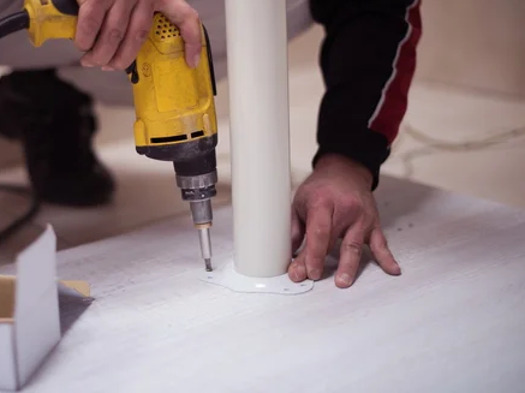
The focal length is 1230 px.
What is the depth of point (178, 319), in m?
1.190
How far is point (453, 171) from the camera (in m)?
1.910
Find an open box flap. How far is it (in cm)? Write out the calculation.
Location: (36, 304)
Edge pixels: (25, 382), (48, 225)
Span in the image = √((48 − 25)² + (382 − 225)²) = 159 px
Physical span ≈ 14.0 cm
Depth = focal length × physical span / span in the image = 1230 × 14.0 / 159 = 108.3 cm
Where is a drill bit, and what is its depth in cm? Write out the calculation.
Location: (206, 246)
Edge pixels: (202, 225), (209, 271)
Span in the image = √((209 − 202)² + (271 − 225)²) = 47 px
Physical span ≈ 4.8 cm
Depth = focal length × physical span / span in the image = 1230 × 4.8 / 47 = 125.6 cm
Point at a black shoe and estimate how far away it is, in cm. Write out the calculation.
Location: (51, 135)
Edge pixels: (9, 75), (99, 203)
Span in the image = √((99 − 9)² + (203 − 75)²) = 156 px
Physical span ≈ 23.5 cm
Depth = focal length × physical span / span in the image = 1230 × 23.5 / 156 = 185.3 cm
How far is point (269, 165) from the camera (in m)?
1.219
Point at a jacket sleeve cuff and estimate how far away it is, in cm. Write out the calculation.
Location: (358, 150)
Edge pixels: (320, 144), (388, 155)
Span in the image = √((388 − 320)² + (155 − 144)²) = 69 px
Physical span ≈ 7.8 cm
Depth = focal length × physical span / span in the image = 1230 × 7.8 / 69 = 139.0 cm
